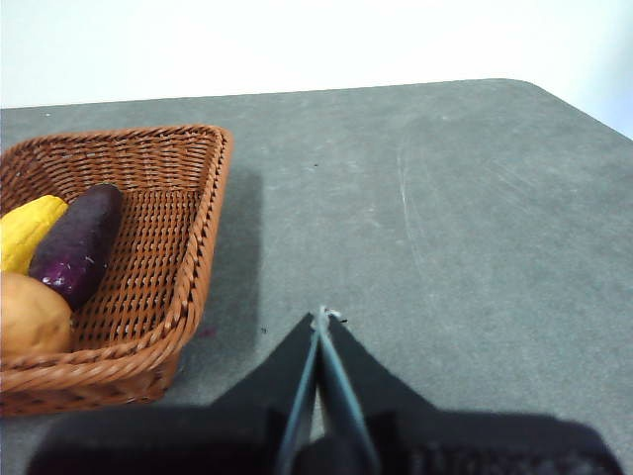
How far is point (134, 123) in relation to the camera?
61.1 cm

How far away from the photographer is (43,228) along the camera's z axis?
1.043ft

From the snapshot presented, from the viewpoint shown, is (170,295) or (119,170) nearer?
(170,295)

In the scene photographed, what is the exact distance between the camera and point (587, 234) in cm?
37.1

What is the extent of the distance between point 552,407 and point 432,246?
151 millimetres

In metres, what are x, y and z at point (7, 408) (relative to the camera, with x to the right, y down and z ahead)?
(-0.166, 0.090, 0.233)

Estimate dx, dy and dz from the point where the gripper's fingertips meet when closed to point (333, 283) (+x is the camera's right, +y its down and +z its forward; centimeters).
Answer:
(0.7, 0.9, 19.4)

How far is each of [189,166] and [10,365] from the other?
10.11 inches

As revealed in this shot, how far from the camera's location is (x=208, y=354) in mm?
275

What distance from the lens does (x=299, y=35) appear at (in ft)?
2.194

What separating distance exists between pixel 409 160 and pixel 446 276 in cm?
20.1

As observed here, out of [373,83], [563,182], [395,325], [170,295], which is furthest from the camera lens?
[373,83]

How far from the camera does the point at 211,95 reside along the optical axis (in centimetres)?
70.8

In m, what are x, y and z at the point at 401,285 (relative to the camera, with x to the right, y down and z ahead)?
(0.056, 0.036, 0.325)

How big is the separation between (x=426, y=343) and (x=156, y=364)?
6.26 inches

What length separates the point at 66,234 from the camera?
1.000ft

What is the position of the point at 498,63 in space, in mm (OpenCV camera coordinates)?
(282, -279, 724)

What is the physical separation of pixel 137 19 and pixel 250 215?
41.4cm

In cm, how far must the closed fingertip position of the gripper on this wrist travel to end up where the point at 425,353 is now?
15.9

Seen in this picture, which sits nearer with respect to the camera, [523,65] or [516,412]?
[516,412]

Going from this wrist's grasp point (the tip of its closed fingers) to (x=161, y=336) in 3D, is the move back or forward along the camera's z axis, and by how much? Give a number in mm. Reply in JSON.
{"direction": "forward", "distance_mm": 77}

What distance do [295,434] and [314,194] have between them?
14.34 inches

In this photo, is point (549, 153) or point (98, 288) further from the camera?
point (549, 153)

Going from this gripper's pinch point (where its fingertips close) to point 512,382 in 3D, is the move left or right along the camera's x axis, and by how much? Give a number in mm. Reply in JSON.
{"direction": "right", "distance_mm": 107}

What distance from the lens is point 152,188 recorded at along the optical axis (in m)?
0.426

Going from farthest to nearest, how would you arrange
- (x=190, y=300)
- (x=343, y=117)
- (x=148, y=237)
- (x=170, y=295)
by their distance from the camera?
(x=343, y=117), (x=148, y=237), (x=170, y=295), (x=190, y=300)

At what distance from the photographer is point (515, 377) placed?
25.7 centimetres
